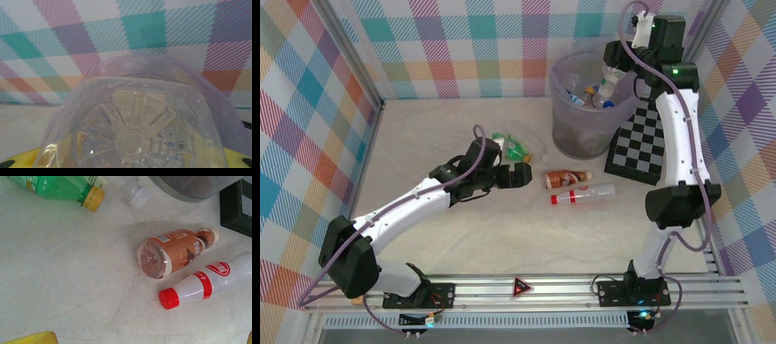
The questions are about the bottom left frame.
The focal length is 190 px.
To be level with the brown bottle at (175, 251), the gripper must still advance 16.4 cm.
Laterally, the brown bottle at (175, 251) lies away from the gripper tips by 3.2 cm right.
